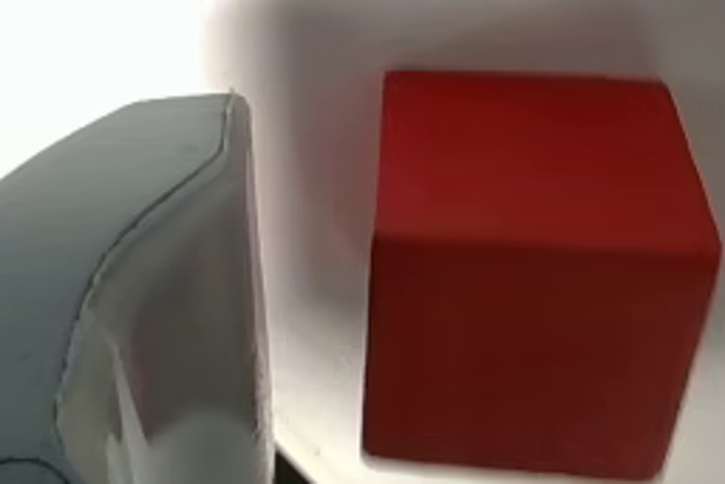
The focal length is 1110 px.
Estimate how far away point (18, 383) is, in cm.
8.1
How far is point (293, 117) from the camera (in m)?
0.168
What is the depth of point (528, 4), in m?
0.151
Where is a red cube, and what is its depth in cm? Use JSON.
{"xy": [547, 247], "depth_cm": 12.5}
